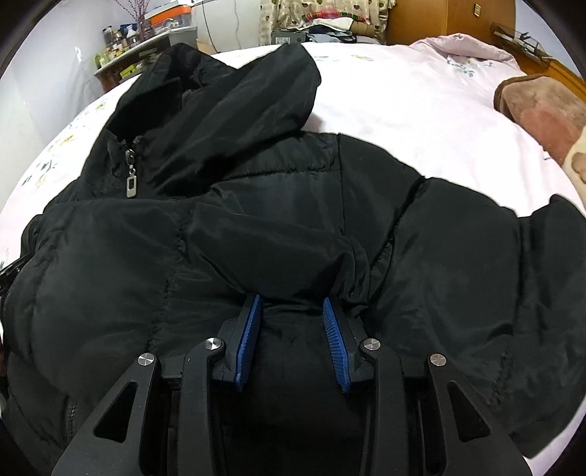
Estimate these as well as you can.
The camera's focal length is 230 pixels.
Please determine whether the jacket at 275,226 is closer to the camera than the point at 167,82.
yes
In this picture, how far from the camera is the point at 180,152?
The point at 180,152 is at a depth of 5.4 in.
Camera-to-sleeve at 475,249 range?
The photo places the sleeve at 475,249 at a depth of 3.4 in.
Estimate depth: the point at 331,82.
The distance between the lens and the point at 331,82 is 11.0 in.
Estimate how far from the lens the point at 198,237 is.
The distance between the lens and the point at 198,237 is 4.2 in.
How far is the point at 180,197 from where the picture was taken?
The estimated depth of the point at 180,197 from the camera is 5.6 in.
